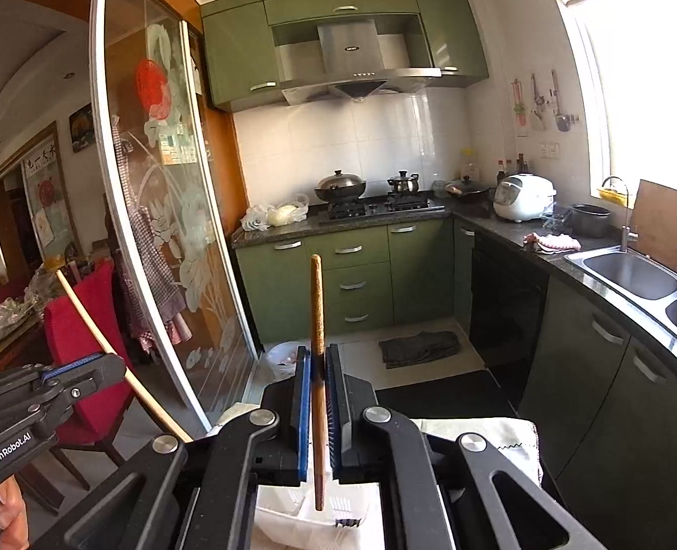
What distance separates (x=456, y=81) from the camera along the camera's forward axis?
1673 mm

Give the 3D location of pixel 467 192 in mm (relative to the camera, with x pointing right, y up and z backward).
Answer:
(769, 486, -1678)

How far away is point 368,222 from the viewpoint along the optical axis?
65.75 inches

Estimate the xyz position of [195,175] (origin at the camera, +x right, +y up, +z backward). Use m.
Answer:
(-0.689, 0.495, -1.340)

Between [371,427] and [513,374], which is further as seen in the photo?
[513,374]

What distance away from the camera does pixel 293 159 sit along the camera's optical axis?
2.032 m

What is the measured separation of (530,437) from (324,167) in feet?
6.552

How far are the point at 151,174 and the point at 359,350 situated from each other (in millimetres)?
1520

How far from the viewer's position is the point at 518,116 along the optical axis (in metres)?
1.460

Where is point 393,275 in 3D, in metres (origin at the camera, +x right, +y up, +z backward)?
(0.321, -0.002, -1.796)

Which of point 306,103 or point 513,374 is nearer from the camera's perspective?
point 513,374

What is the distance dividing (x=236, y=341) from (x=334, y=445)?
1.644 m

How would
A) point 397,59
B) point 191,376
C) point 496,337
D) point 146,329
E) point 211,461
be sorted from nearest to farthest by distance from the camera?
point 211,461, point 191,376, point 146,329, point 496,337, point 397,59

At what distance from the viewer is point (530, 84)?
1.242 m

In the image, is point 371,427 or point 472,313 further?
point 472,313

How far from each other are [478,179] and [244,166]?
1.626 m

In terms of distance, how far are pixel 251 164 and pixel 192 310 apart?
50.45 inches

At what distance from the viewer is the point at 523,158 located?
1481 mm

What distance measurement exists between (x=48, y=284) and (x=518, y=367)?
2468mm

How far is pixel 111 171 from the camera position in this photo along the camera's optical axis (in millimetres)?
663

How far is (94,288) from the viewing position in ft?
2.799

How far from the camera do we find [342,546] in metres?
0.239

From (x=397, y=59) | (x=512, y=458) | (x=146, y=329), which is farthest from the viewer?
(x=397, y=59)
